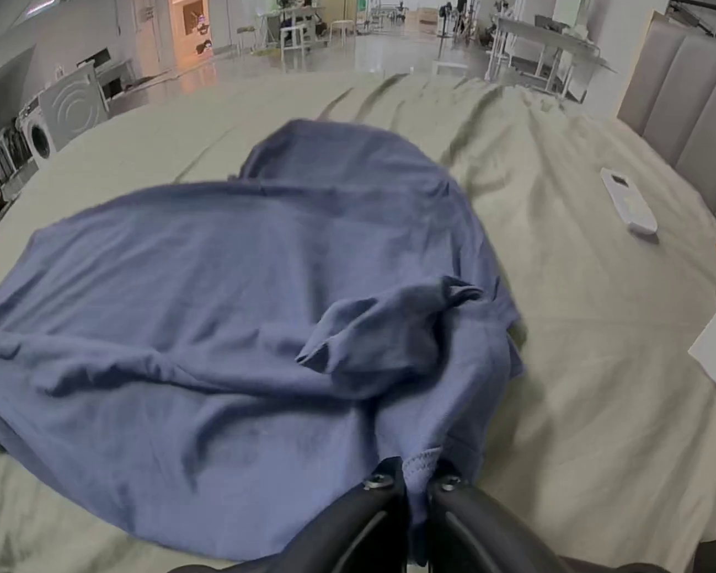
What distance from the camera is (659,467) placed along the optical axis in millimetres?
113

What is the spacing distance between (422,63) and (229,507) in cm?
424.2

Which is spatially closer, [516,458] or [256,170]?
[516,458]

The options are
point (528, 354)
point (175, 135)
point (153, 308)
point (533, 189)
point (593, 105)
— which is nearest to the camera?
point (528, 354)

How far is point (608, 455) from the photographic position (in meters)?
0.129

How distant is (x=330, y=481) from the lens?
13.6 centimetres

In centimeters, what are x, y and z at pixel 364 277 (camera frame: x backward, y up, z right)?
(-22.9, 0.7, 0.4)

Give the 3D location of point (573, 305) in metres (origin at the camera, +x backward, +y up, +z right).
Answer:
(-0.203, -0.011, 0.165)

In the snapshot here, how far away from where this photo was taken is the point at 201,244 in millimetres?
269

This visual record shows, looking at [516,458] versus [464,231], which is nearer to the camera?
[516,458]

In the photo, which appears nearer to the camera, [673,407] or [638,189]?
[673,407]

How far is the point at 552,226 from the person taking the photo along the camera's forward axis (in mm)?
262

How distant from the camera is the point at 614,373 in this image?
0.163 meters

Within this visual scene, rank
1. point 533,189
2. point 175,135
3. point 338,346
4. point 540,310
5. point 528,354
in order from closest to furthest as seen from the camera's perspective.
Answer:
point 338,346 < point 528,354 < point 540,310 < point 533,189 < point 175,135

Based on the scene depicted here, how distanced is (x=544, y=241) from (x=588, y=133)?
0.442m

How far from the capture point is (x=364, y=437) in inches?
5.77

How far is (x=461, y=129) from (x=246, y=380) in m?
0.423

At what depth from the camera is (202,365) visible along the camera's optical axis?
0.614 ft

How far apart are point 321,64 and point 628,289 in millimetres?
4092

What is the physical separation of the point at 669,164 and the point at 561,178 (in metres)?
0.428

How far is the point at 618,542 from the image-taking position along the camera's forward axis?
0.092m

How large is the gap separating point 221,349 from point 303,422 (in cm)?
7.8

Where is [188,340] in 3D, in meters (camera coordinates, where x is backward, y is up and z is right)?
(-0.205, -0.034, -0.123)
